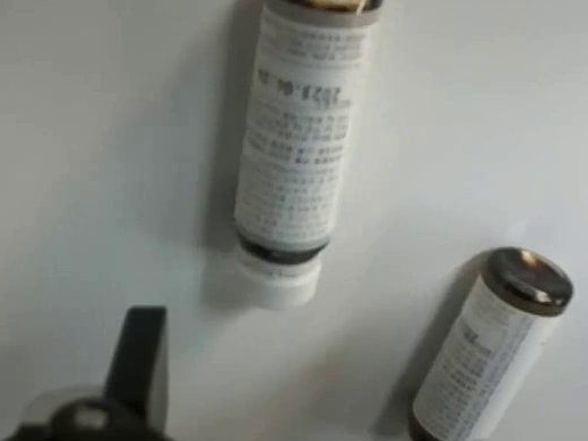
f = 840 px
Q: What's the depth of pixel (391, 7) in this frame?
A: 7.4 inches
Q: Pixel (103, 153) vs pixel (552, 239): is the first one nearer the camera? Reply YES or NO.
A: YES
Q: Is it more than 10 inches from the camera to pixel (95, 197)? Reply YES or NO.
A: NO
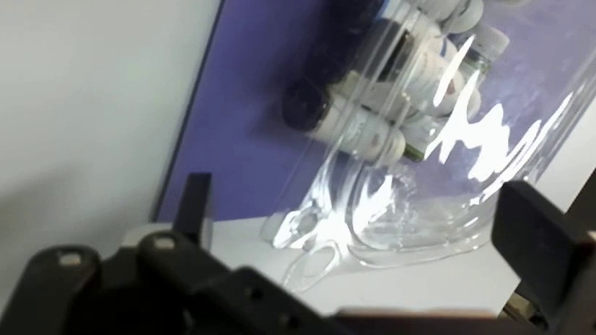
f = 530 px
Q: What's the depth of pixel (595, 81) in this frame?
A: 16.0 inches
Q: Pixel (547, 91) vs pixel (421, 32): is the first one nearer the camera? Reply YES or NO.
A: NO
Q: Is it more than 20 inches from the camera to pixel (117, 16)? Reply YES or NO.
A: NO
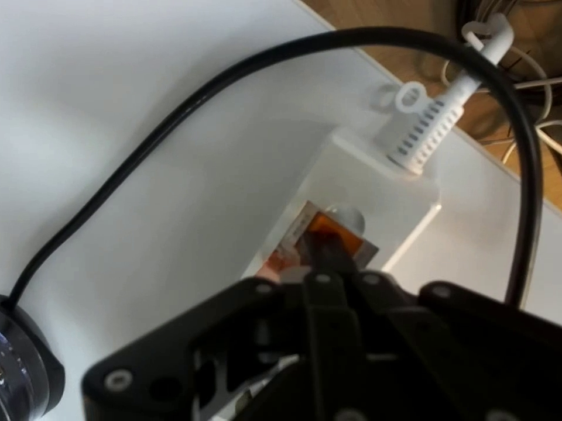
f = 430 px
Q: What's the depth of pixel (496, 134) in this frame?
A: 33.7 inches
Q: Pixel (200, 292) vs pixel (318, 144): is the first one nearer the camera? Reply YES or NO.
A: NO
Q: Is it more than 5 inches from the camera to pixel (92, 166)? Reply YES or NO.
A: YES
